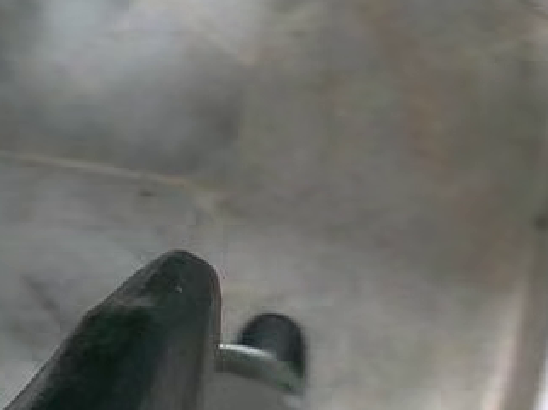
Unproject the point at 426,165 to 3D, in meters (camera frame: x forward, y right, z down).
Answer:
(0.615, 0.137, -0.035)

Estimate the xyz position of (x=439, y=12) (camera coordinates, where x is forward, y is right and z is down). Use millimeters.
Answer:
(616, 148, -171)

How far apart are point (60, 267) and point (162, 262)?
56.8cm

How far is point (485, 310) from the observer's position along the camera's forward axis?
2.000ft

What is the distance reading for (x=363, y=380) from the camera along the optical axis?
2.023ft

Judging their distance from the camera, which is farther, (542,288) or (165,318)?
(542,288)

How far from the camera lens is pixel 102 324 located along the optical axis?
7.4 cm

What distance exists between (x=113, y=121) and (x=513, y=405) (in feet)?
1.423

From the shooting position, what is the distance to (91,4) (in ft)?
2.071

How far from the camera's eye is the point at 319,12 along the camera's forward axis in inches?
24.47

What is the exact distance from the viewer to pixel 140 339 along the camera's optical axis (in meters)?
0.071

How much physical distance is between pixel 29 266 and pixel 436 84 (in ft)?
1.307

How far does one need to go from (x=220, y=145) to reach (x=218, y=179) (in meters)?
0.030

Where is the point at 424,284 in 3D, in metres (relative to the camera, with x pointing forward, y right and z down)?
(0.614, 0.136, 0.073)

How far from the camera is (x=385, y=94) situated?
618mm

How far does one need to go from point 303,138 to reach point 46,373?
1.847ft

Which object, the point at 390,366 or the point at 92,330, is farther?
the point at 390,366

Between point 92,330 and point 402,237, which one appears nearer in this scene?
point 92,330

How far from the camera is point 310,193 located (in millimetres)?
623

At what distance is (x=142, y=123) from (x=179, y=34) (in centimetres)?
8.5

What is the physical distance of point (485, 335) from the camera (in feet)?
1.999
